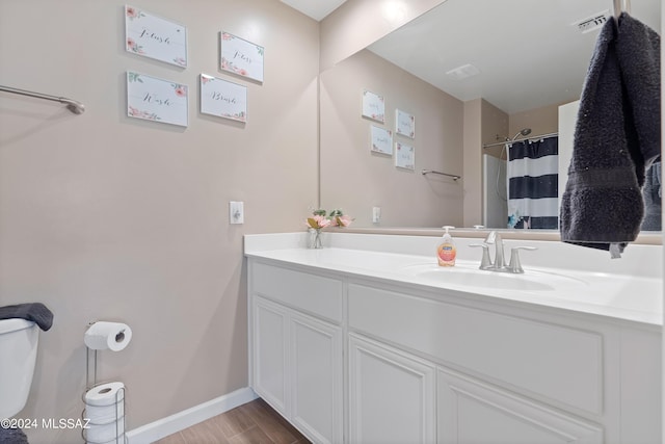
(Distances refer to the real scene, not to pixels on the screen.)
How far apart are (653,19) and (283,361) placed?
173 centimetres

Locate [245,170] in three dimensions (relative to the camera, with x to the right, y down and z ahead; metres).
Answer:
(-0.46, -0.27, 1.69)

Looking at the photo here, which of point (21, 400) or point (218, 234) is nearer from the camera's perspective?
point (21, 400)

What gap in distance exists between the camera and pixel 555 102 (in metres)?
1.15

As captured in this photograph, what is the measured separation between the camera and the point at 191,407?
1.53 metres

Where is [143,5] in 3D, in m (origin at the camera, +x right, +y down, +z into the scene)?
(-0.81, -0.93, 1.37)

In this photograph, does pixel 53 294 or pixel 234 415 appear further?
pixel 234 415

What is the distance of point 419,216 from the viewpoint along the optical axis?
64.3 inches

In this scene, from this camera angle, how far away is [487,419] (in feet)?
2.53

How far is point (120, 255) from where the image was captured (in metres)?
1.33

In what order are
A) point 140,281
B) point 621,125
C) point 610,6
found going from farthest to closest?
point 140,281 > point 610,6 > point 621,125

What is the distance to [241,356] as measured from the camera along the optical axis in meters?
1.69

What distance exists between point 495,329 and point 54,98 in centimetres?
159

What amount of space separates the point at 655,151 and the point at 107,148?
168cm

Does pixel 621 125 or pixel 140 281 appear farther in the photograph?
pixel 140 281

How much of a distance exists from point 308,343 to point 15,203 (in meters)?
1.16

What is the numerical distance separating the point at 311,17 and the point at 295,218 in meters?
1.29

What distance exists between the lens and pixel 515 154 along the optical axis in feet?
4.13

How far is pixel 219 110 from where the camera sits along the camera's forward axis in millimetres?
1592

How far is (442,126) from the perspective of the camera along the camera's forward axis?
1535 millimetres

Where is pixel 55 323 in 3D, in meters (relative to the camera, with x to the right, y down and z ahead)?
(-1.03, 0.38, 1.19)

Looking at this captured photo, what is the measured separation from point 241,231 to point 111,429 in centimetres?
94

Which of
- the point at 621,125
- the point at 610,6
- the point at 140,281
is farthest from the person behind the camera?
the point at 140,281
